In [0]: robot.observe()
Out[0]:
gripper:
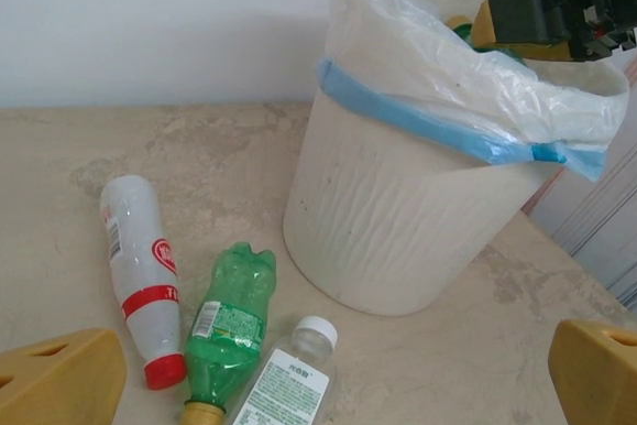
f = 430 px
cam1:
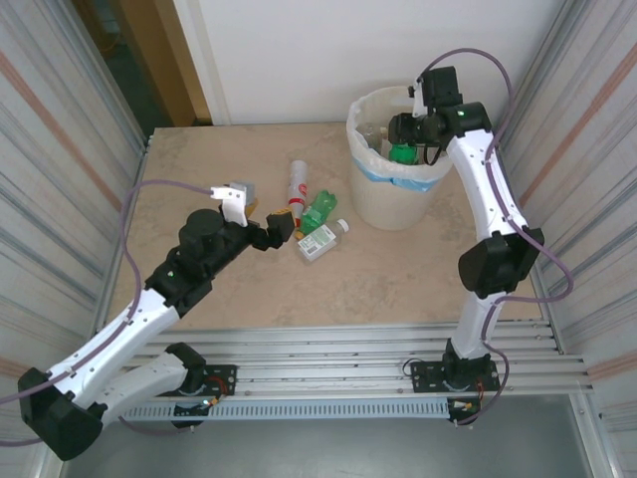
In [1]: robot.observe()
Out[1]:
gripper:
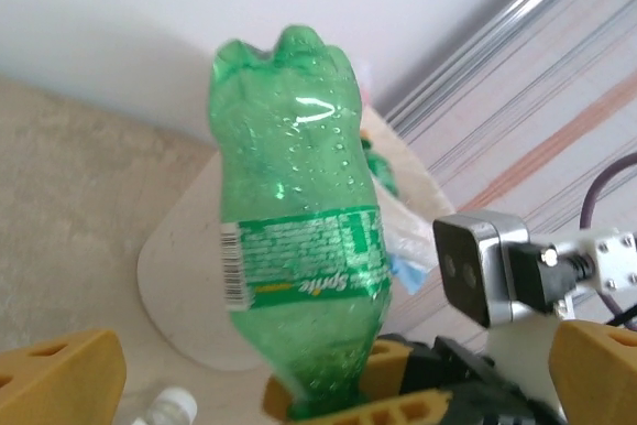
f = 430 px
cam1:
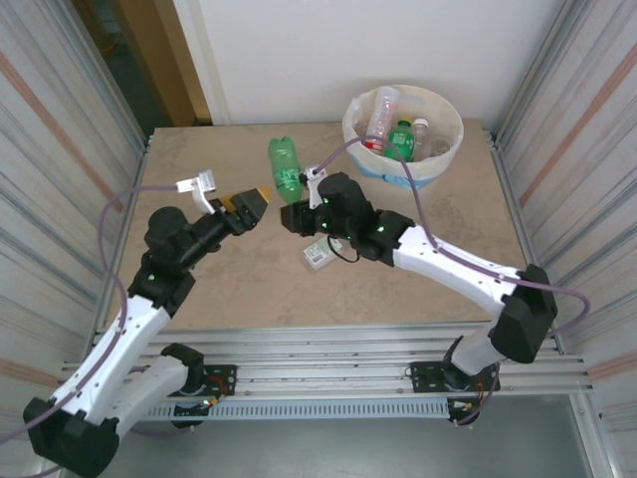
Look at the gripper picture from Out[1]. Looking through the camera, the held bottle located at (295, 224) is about 147 mm away.
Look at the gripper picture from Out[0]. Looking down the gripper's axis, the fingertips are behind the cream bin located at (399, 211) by 253 mm.
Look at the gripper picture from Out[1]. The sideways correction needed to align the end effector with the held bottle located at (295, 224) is 13 mm to the left.
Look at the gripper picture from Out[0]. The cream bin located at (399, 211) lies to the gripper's right.
